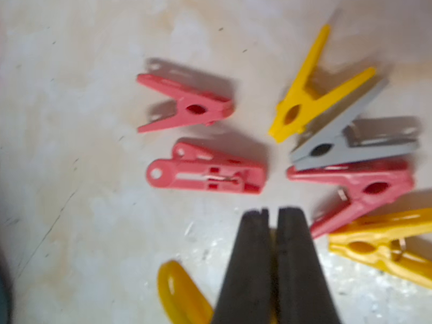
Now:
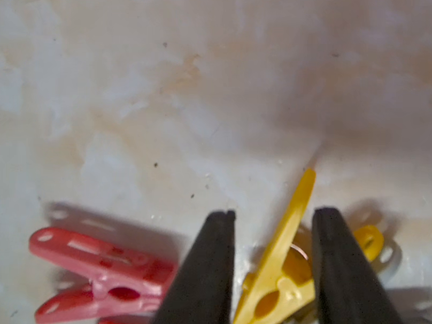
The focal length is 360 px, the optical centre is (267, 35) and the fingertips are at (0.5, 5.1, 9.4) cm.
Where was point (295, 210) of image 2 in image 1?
[314, 52]
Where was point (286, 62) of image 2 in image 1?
out of view
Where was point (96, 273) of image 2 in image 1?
[179, 95]
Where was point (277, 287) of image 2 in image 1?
[300, 102]
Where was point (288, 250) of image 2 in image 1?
[308, 77]
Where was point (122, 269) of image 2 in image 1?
[196, 93]
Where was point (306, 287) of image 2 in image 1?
[319, 101]
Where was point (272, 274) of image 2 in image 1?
[296, 93]
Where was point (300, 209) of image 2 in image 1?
[317, 53]
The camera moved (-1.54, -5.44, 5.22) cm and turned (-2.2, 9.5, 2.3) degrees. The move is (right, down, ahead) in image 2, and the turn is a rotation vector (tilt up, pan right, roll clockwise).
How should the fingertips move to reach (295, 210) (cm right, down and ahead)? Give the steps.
Match in image 1: (314, 52)
Lens distortion: small
With the camera's turn undone = (314, 52) rotated by (2.2, -9.5, -2.3) degrees = (254, 37)
Disparity in y = 37 − 210 = -173 px
Pixels from centre = 37 − 35 = 2 px
Depth = (focal length × move down − pixels from centre × move ahead) / disparity = (360 × (-5.44) − 2 × 5.22) / (-173) = (-1958.4 − 10.44) / (-173) = -1968.84 / (-173) = 11.4 cm
Right of the camera ≈ 0.9 cm
Down from the camera ≈ 5.2 cm
Offset = (right, down, depth) − fingertips = (0.9, 5.2, 11.4) − (0.5, 5.1, 9.4) = (0.4, 0.1, 2.0) cm
Between the fingers? no
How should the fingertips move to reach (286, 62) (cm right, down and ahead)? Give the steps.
Match in image 1: out of view, so can't triangulate
Estimated depth ≈ 12.6 cm
Right of the camera = (x − centre x) × depth / focal length = (286 − 267) × 12.6 / 360 = 0.7 cm
Down from the camera = (y − centre y) × depth / focal length = (62 − 35) × 12.6 / 360 = 0.9 cm
Offset = (right, down, depth) − fingertips = (0.7, 0.9, 12.6) − (0.5, 5.1, 9.4) = (0.2, -4.2, 3.2) cm
Between the fingers? no
